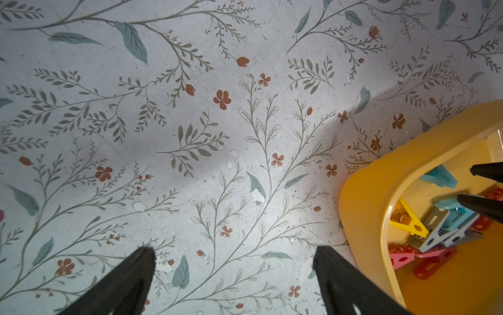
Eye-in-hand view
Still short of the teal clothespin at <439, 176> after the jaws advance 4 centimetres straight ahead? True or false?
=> true
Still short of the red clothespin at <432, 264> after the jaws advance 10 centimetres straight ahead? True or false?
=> false
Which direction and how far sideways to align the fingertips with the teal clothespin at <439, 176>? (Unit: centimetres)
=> right: 21
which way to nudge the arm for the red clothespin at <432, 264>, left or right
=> right
